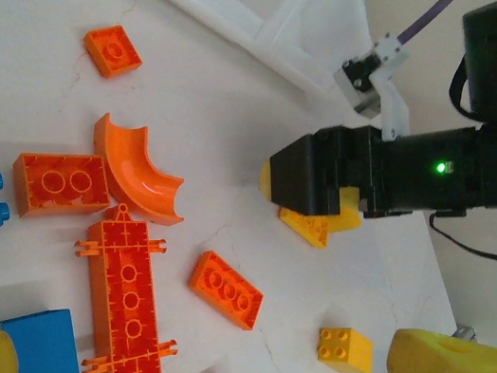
Going sideways from the right border of the picture to the orange arch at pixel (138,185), would the path cross the orange brick at pixel (216,282)'s horizontal position?
Answer: yes
Suppose a laser rangefinder on the camera measures both. Which reflection returns sooner, the orange brick at pixel (216,282) or the blue brick at pixel (41,335)?
Answer: the blue brick
To put a marker next to the orange brick at pixel (216,282) on the side nearest the blue brick at pixel (41,335), should it go on the right or left of the orange brick at pixel (216,282) in the photo?
Answer: left
If a loop walks image rows from top to bottom, which of the orange brick at pixel (216,282) or the orange arch does it hit first?
Answer: the orange arch
To get the orange arch centred in the shot as soon as possible, should the camera turn left or right?
Answer: left
